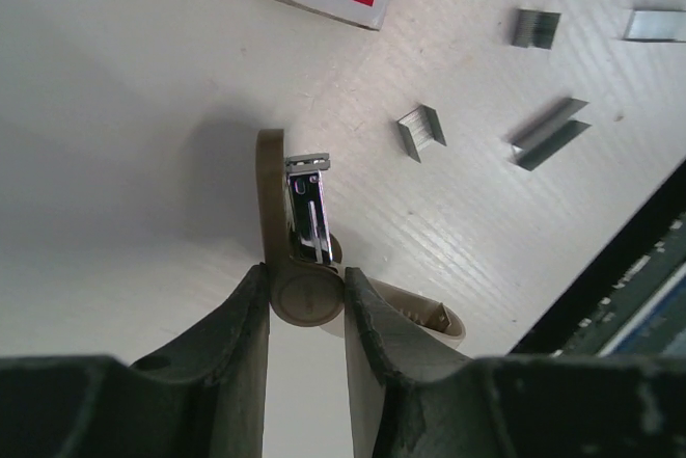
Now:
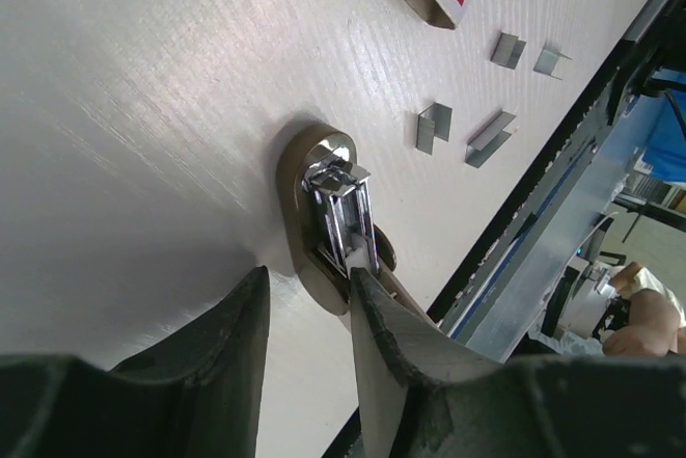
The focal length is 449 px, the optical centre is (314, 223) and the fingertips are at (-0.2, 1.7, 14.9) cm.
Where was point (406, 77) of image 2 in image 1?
[354, 85]
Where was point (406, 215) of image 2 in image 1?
[423, 228]
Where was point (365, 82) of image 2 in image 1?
[293, 99]
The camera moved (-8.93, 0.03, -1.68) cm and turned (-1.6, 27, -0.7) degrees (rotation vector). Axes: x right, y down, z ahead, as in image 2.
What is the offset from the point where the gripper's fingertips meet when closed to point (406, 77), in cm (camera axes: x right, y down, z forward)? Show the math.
In image 1: (354, 85)
Lens distortion: small
With the camera's turn undone = (354, 85) rotated by (1.6, -27, 0.7) degrees = (135, 59)
Shift in x = 135 - 406 = -271 px
Pixels from centre = 135 - 314 = -179 px
Depth = (focal length * move right - pixels from centre * move ahead) / shift = (449 * (-8.93) - (-179) * (-1.68)) / (-271) = (-4009.57 - 300.72) / (-271) = -4310.29 / (-271) = 15.9 cm
Right of the camera = (x - centre x) * depth / focal length = (406 - 314) * 15.9 / 449 = 3.3 cm
Down from the camera = (y - centre y) * depth / focal length = (77 - 223) * 15.9 / 449 = -5.2 cm
From the fingertips = (right, down, depth) - fingertips = (3.3, -5.2, 15.9) - (-0.2, 1.7, 14.9) = (3.5, -6.9, 1.0) cm
Would closing now pinch that exact spot? no
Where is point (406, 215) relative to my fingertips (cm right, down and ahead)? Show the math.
In image 1: (423, 228)
Lens distortion: small
With the camera's turn undone = (423, 228) rotated by (1.6, -27, 0.7) degrees = (207, 215)
Shift in x = 207 - 406 = -199 px
Pixels from centre = 207 - 314 = -107 px
Depth = (focal length * move right - pixels from centre * move ahead) / shift = (449 * (-8.93) - (-107) * (-1.68)) / (-199) = (-4009.57 - 179.76) / (-199) = -4189.33 / (-199) = 21.1 cm
Right of the camera = (x - centre x) * depth / focal length = (406 - 314) * 21.1 / 449 = 4.3 cm
Down from the camera = (y - centre y) * depth / focal length = (215 - 223) * 21.1 / 449 = -0.4 cm
From the fingertips = (right, down, depth) - fingertips = (4.3, -0.4, 21.1) - (-0.2, 1.7, 14.9) = (4.5, -2.1, 6.2) cm
Would closing now pinch that exact spot? no
